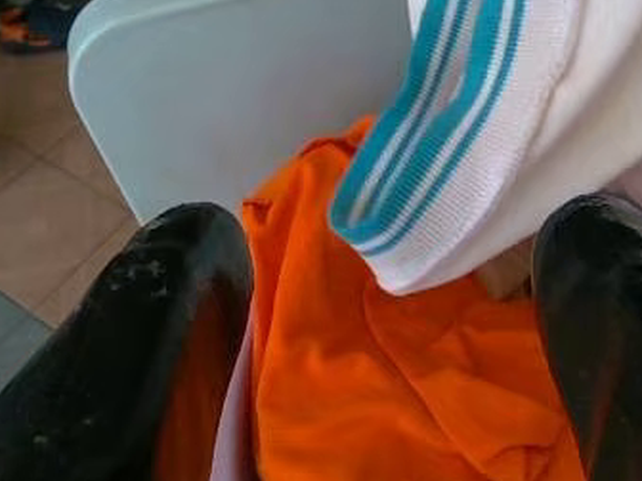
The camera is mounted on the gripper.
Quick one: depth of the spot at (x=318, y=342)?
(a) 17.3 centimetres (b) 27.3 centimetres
(b) 27.3 centimetres
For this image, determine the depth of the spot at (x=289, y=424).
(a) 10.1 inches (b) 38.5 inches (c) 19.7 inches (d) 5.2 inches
(a) 10.1 inches
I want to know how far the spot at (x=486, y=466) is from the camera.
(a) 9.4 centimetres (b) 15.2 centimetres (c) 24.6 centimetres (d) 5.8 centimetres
(c) 24.6 centimetres
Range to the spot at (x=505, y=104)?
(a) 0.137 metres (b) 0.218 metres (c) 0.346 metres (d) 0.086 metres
(b) 0.218 metres
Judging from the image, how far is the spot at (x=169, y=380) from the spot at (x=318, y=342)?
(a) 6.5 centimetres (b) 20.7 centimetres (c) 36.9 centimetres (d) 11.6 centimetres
(b) 20.7 centimetres
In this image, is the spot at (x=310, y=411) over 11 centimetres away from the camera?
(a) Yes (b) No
(a) Yes
